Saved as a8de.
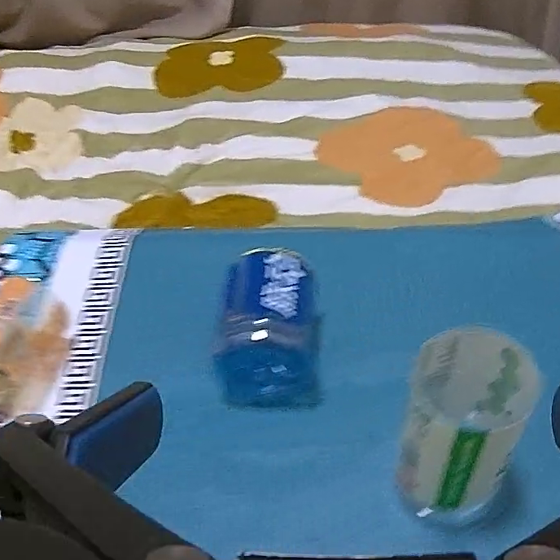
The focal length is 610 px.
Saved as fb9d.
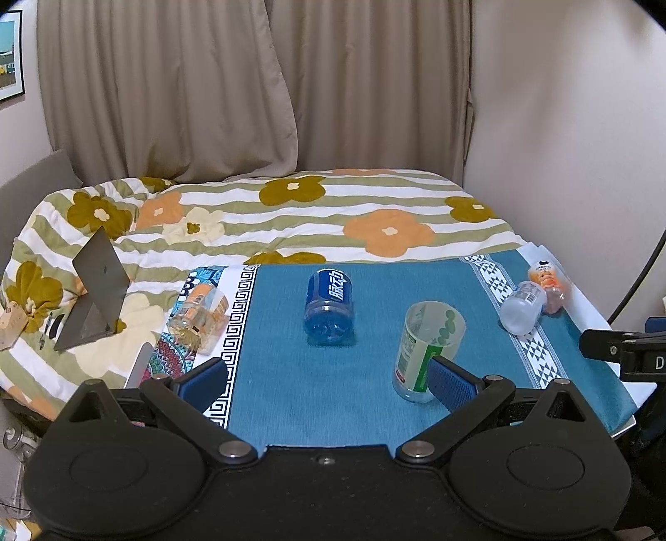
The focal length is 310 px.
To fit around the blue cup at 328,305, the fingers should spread 0.060 m.
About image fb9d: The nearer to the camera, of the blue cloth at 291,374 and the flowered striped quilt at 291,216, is the blue cloth.
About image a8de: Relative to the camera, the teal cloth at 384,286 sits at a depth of 0.476 m.
